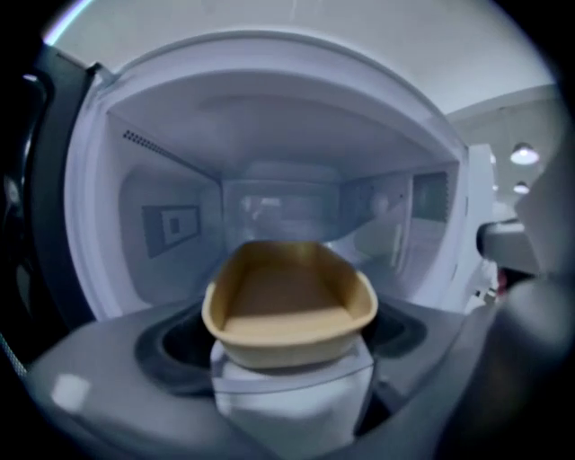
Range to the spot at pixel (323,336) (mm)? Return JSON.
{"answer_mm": 52}
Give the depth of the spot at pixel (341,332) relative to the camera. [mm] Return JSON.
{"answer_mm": 53}
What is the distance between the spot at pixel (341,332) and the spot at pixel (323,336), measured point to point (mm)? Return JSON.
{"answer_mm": 9}
